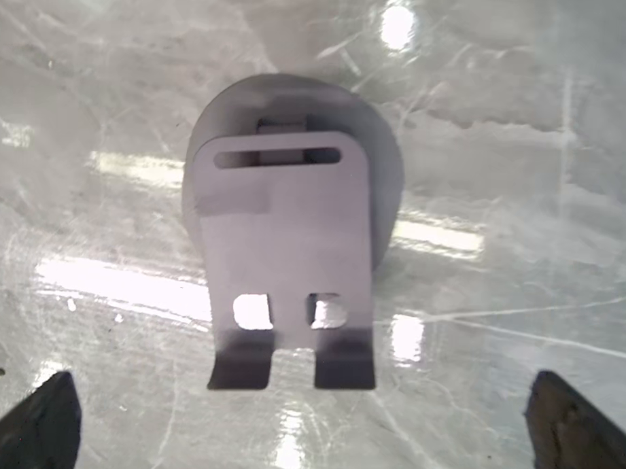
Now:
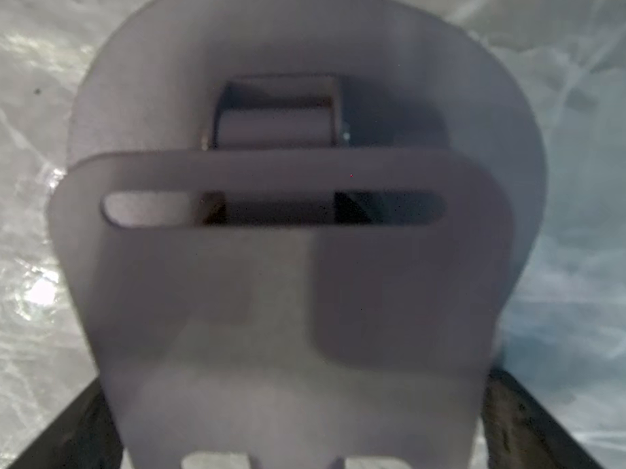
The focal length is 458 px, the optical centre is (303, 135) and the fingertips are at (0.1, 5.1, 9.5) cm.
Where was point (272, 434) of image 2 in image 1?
[279, 279]
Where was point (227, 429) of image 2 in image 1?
[259, 277]
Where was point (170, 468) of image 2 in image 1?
[228, 307]
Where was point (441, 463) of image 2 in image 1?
[359, 293]
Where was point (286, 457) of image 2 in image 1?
[284, 292]
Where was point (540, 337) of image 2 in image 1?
[416, 249]
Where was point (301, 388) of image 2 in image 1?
[291, 248]
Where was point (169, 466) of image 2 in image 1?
[227, 306]
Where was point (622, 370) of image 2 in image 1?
[460, 269]
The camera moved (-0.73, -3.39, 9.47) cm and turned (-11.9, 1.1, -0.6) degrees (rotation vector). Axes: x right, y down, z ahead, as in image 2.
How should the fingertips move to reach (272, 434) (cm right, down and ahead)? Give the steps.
In image 1: (279, 279)
Lens distortion: small
Without the rotation = (279, 279) rotated by (11.9, -1.1, 0.6) degrees = (270, 179)
Shift in y = 179 - 434 = -255 px
Pixels from centre = 179 - 135 = 44 px
Depth = (focal length * move down - pixels from centre * move ahead) / shift = (458 * (-3.39) - 44 * 9.47) / (-255) = (-1552.62 - 416.68) / (-255) = -1969.3 / (-255) = 7.7 cm
Right of the camera: about -0.5 cm
Down from the camera: about 4.7 cm
Offset = (right, down, depth) - fingertips = (-0.5, 4.7, 7.7) - (0.1, 5.1, 9.5) = (-0.6, -0.4, -1.8) cm
If I closed now, would that point be between the fingertips? maybe
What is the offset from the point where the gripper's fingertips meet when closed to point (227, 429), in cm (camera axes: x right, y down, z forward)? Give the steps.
In image 1: (259, 277)
Lens distortion: small
Without the rotation = (259, 277) rotated by (11.9, -1.1, 0.6) degrees = (251, 177)
Shift in y = 177 - 429 = -252 px
Pixels from centre = 177 - 135 = 42 px
Depth = (focal length * move down - pixels from centre * move ahead) / shift = (458 * (-3.39) - 42 * 9.47) / (-252) = (-1552.62 - 397.74) / (-252) = -1950.36 / (-252) = 7.7 cm
Right of the camera: about -1.3 cm
Down from the camera: about 4.6 cm
Offset = (right, down, depth) - fingertips = (-1.3, 4.6, 7.7) - (0.1, 5.1, 9.5) = (-1.4, -0.5, -1.8) cm
If I closed now, would that point be between the fingertips? maybe
